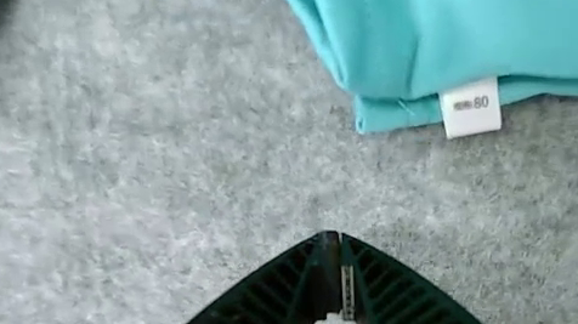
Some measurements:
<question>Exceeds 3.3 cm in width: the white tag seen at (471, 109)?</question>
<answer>no</answer>
